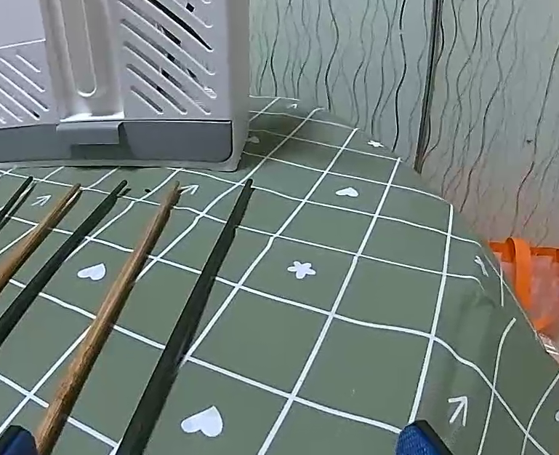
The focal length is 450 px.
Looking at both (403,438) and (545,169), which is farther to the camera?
(545,169)

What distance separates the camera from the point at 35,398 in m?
0.155

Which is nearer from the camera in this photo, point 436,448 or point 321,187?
point 436,448

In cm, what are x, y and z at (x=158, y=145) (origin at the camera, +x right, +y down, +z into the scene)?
(-8.7, -6.2, 31.9)

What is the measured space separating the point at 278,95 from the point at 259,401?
66.3 centimetres

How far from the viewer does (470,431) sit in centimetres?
17.1

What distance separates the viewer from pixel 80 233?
245mm

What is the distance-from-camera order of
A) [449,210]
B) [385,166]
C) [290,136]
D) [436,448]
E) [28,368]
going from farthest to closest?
[290,136], [385,166], [449,210], [28,368], [436,448]

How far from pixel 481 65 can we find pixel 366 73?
0.185 metres

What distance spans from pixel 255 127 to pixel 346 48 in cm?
35.8

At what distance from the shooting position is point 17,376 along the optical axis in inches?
6.39

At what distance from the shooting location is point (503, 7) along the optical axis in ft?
1.755

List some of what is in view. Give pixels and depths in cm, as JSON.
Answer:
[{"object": "orange bag", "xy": [554, 280], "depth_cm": 58.3}, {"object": "wooden chopstick", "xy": [103, 331], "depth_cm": 18.6}]

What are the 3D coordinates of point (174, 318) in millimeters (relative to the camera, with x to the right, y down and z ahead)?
(-48, 41, 198)

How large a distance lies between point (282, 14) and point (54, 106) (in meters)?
0.487

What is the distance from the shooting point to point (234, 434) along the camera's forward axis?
0.491ft

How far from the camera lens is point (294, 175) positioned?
330 mm

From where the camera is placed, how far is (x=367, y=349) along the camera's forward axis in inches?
7.36
